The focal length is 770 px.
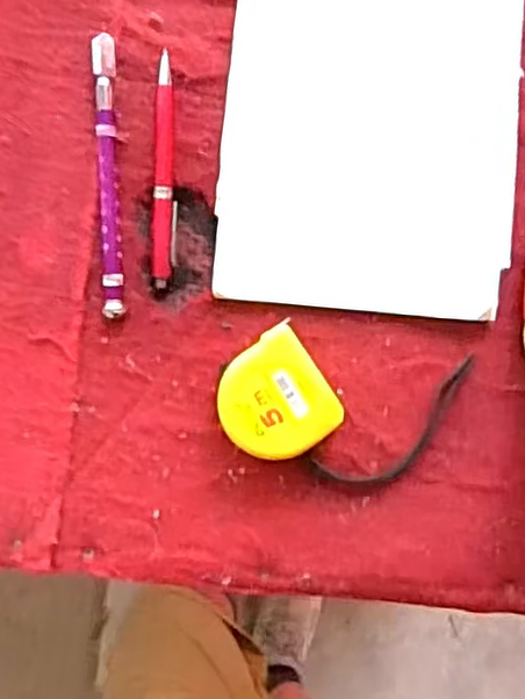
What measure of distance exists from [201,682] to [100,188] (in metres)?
0.47

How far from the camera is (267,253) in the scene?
47.2 cm

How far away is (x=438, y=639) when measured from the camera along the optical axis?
1.39 m

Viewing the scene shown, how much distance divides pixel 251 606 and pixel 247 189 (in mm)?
955

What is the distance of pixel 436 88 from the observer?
18.71 inches

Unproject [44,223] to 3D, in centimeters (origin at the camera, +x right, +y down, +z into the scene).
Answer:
(-13.3, -7.7, 46.7)

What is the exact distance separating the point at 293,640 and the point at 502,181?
972mm

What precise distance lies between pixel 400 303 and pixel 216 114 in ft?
0.54

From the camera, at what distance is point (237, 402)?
449mm

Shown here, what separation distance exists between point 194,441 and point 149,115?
204 mm

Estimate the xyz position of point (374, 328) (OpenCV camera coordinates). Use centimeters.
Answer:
(7.0, -1.4, 48.1)

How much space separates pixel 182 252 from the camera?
476 mm

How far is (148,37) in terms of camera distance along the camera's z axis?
465 mm

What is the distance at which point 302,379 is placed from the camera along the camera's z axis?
450 mm

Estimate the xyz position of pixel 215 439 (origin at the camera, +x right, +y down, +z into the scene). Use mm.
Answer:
(-29, 55, 478)

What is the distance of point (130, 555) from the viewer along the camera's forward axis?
0.48m

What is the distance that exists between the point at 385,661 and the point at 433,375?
1.05 meters

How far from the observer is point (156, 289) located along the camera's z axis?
473 millimetres
